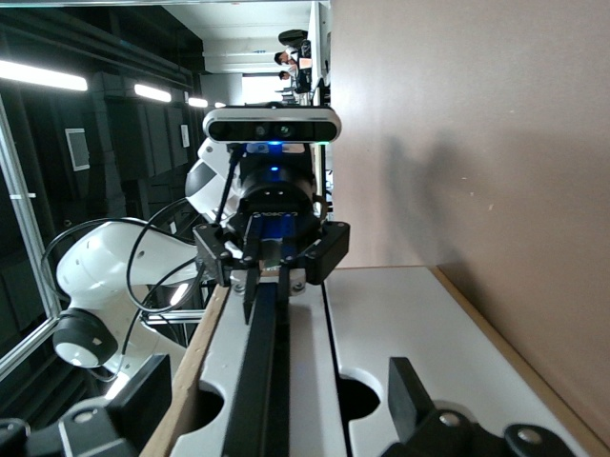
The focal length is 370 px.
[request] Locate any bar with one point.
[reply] x=262, y=353
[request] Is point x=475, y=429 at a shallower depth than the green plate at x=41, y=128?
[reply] I don't see the green plate anywhere in the frame.
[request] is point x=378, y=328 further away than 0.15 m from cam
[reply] yep
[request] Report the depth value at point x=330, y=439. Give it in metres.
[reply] From the viewpoint of this photo, point x=330, y=439 is 0.161 m away.
